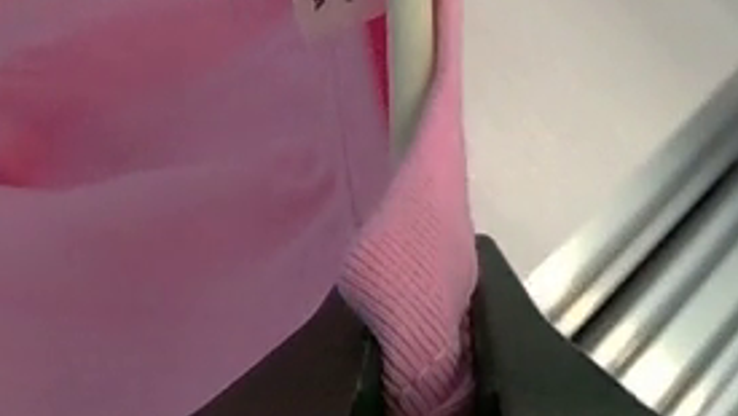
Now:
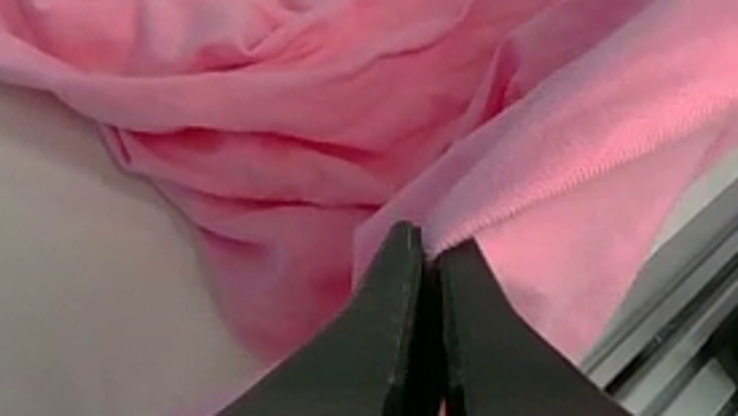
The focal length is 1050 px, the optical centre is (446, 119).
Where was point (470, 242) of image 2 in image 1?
moved
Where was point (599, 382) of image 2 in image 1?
[677, 210]
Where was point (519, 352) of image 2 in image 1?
on the gripper
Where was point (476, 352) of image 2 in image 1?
on the gripper
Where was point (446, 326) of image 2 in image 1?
on the gripper
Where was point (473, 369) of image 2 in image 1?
on the gripper
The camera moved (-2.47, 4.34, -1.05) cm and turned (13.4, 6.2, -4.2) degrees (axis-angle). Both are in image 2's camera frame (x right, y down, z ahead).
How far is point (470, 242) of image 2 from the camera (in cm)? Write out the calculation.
In image 1: it moved, so can't triangulate
Estimated depth ≈ 13.8 cm
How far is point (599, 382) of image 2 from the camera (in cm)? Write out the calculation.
In image 1: (677, 210)
Lens distortion: small
With the camera's turn undone = (677, 210) rotated by (-13.4, -6.2, 4.2) degrees = (552, 477)
Shift in y = 477 − 382 = 95 px
Pixels from centre = 477 − 119 = 358 px
Depth = (focal length × move down − pixels from centre × move ahead) / shift = (1050 × 4.34 − 358 × (-1.05)) / 95 = (4557 − (-375.9)) / 95 = 4932.9 / 95 = 51.9 cm
